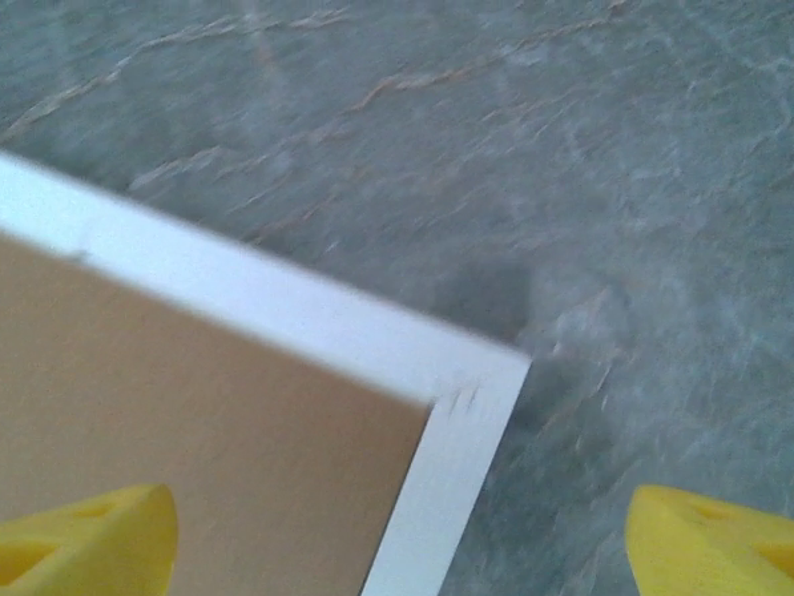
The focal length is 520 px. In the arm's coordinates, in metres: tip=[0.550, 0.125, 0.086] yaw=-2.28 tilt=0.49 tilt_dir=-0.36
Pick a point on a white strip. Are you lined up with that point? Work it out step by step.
White strip: pixel (404, 353)
Spot straight below the gripper: (430, 454)
Error right in the picture ≈ -0.007 m
Error up in the picture ≈ 0.026 m
Picture right, in the arm's axes = (cos(yaw), sin(yaw)) = (cos(-2.28), sin(-2.28)) = (-0.651, -0.759)
Picture up, in the arm's axes = (-sin(yaw), cos(yaw)) = (0.759, -0.651)
Move = error right × picture right + error up × picture up = -0.007 × (-0.651, -0.759) + 0.026 × (0.759, -0.651) = (0.024, -0.012) m
Goal = tip + move = (0.550, 0.125) + (0.024, -0.012) = (0.574, 0.113) m
Distance to move = √(0.024² + (-0.012)²) = 0.027 m
Lined up (within 0.02 m)? 0.027 ≥ 0.02, so no
